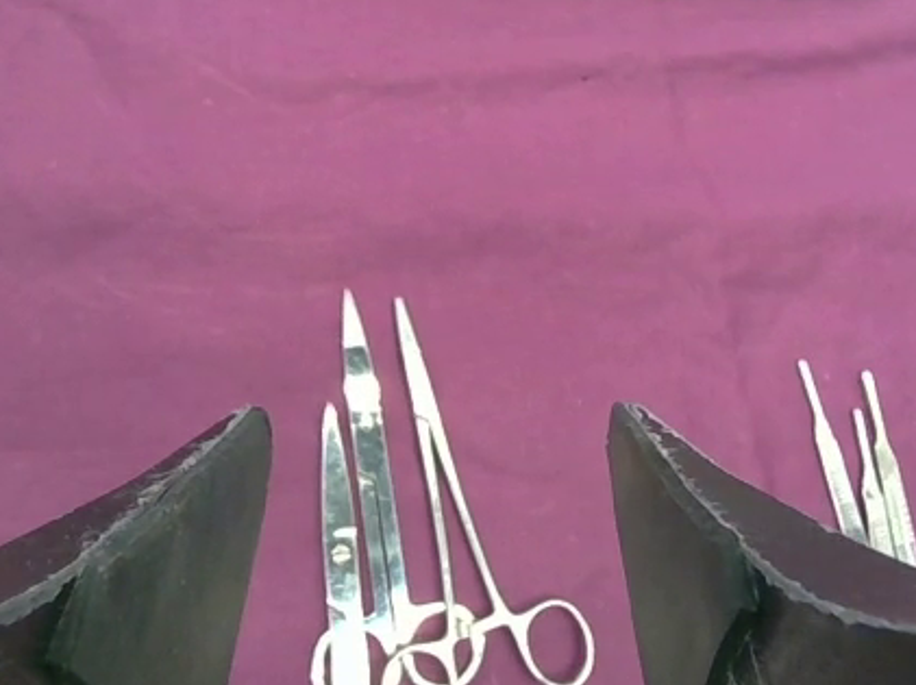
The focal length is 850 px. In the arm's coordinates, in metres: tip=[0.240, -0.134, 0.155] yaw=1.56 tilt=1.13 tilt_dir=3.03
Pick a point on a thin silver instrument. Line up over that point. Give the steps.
Thin silver instrument: at (347, 646)
Going straight down, the gripper lands at: (367, 468)
Offset right in the image ~ -0.004 m
Offset up in the image ~ -0.055 m
Image right, in the arm's axes = (cos(yaw), sin(yaw)) = (cos(1.56), sin(1.56)) = (0.011, 1.000)
Image up, in the arm's axes = (-sin(yaw), cos(yaw)) = (-1.000, 0.011)
Move = offset right * image right + offset up * image up = -0.004 * (0.011, 1.000) + (-0.055) * (-1.000, 0.011) = (0.055, -0.005) m
New position = tip + move = (0.240, -0.134) + (0.055, -0.005) = (0.295, -0.139) m
Distance to move = sqrt(0.055**2 + (-0.005)**2) = 0.055 m
Lined up to begin with (within 0.02 m)? 0.055 >= 0.02, so no
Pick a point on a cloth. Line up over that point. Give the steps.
Cloth: at (142, 92)
Going straight down, the gripper lands at: (367, 468)
Offset right in the image ~ -0.083 m
Offset up in the image ~ 0.126 m
Image right, in the arm's axes = (cos(yaw), sin(yaw)) = (cos(1.56), sin(1.56)) = (0.011, 1.000)
Image up, in the arm's axes = (-sin(yaw), cos(yaw)) = (-1.000, 0.011)
Move = offset right * image right + offset up * image up = -0.083 * (0.011, 1.000) + 0.126 * (-1.000, 0.011) = (-0.127, -0.082) m
New position = tip + move = (0.240, -0.134) + (-0.127, -0.082) = (0.113, -0.216) m
Distance to move = sqrt((-0.127)**2 + (-0.082)**2) = 0.151 m
Lined up to begin with (within 0.02 m)? 0.151 >= 0.02, so no
